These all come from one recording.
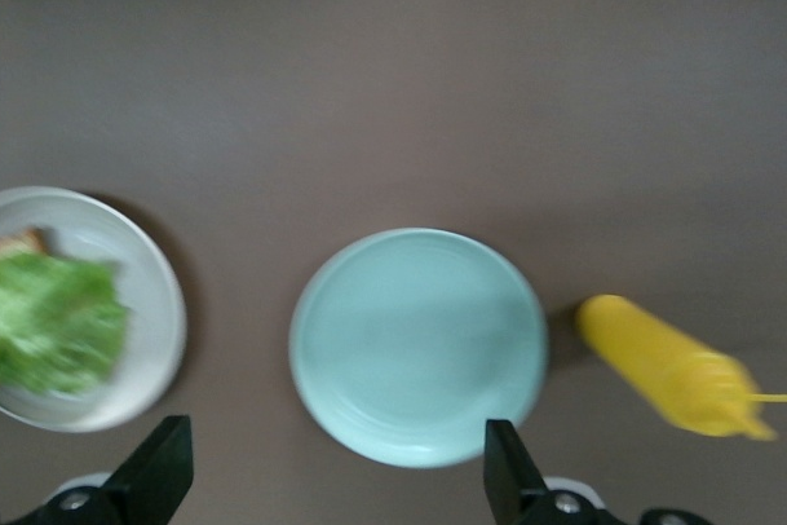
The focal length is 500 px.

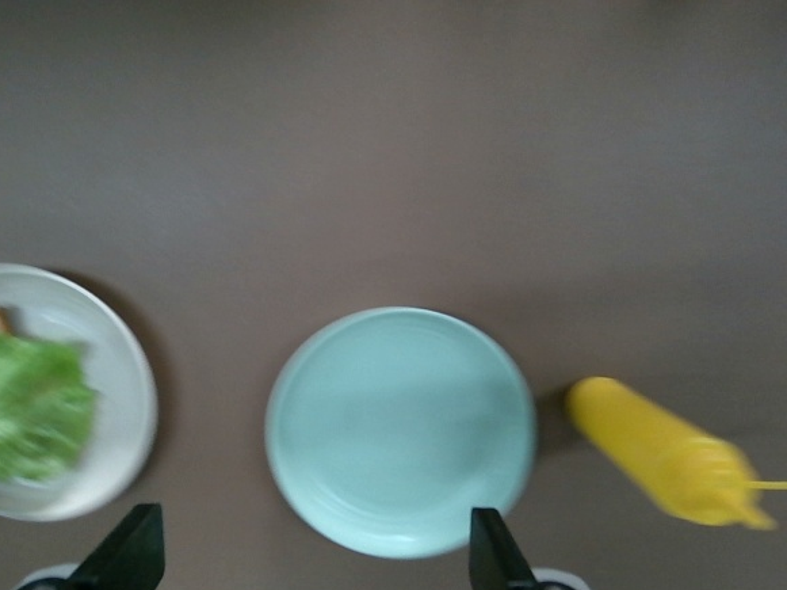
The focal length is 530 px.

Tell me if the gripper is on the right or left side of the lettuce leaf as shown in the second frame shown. Right.
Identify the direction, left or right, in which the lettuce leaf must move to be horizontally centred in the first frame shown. Right.
